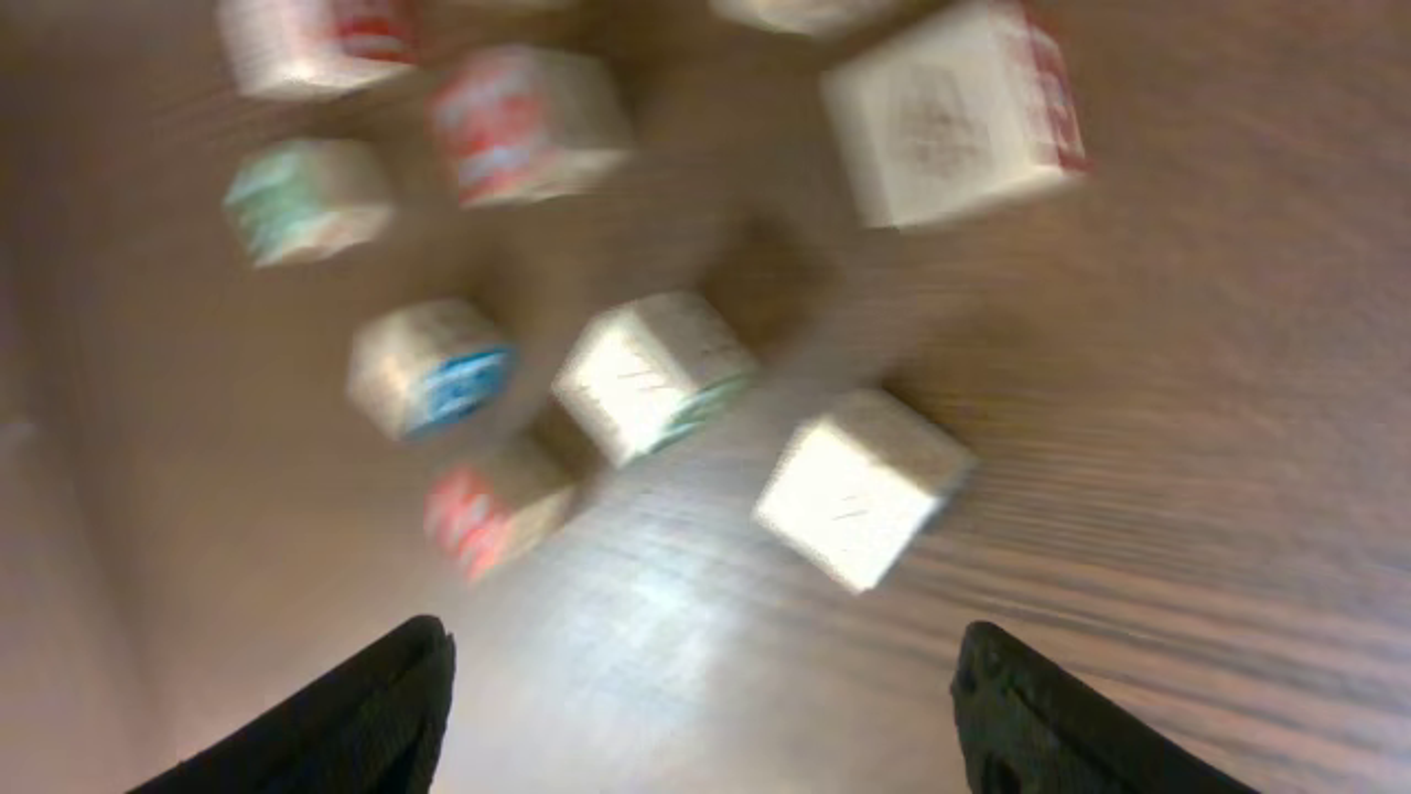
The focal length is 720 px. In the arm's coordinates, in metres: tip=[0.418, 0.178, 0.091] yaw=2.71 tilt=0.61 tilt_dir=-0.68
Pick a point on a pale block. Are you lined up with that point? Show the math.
Pale block: at (869, 473)
Going straight down, the gripper lands at: (885, 484)
Error right in the picture ≈ -0.004 m
Error up in the picture ≈ 0.002 m
Picture right, in the arm's axes = (cos(yaw), sin(yaw)) = (cos(2.71), sin(2.71)) = (-0.908, 0.418)
Picture up, in the arm's axes = (-sin(yaw), cos(yaw)) = (-0.418, -0.908)
Move = error right * picture right + error up * picture up = -0.004 * (-0.908, 0.418) + 0.002 * (-0.418, -0.908) = (0.003, -0.003) m
Target = tip + move = (0.418, 0.178) + (0.003, -0.003) = (0.421, 0.175) m
Distance to move = sqrt(0.003^2 + (-0.003)^2) = 0.004 m
Lined up (within 0.02 m)? 0.004 < 0.02, so yes
